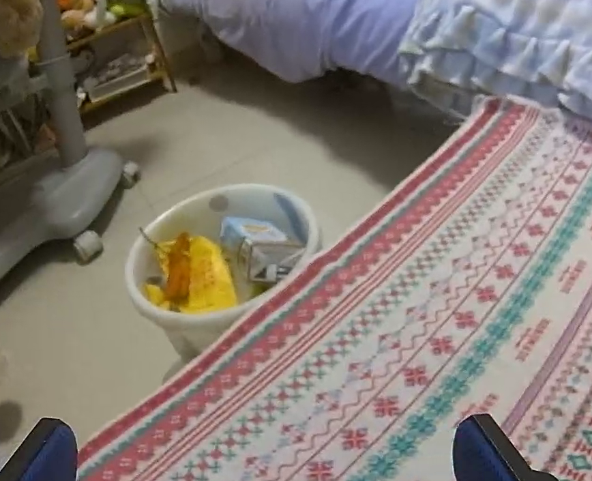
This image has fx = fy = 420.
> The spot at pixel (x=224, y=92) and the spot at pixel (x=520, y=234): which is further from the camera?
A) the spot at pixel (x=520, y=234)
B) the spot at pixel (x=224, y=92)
B
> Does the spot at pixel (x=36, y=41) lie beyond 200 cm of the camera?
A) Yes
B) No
B
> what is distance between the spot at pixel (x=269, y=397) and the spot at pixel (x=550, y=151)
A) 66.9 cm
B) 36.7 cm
B
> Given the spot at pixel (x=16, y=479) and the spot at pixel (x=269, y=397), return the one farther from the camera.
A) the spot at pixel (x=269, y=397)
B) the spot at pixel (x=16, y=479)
A
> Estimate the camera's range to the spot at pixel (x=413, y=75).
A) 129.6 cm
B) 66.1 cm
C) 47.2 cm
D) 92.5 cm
B
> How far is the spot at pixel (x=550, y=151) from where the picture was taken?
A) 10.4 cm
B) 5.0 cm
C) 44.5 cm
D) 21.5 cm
C
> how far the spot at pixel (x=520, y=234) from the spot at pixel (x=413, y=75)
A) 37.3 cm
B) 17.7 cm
A
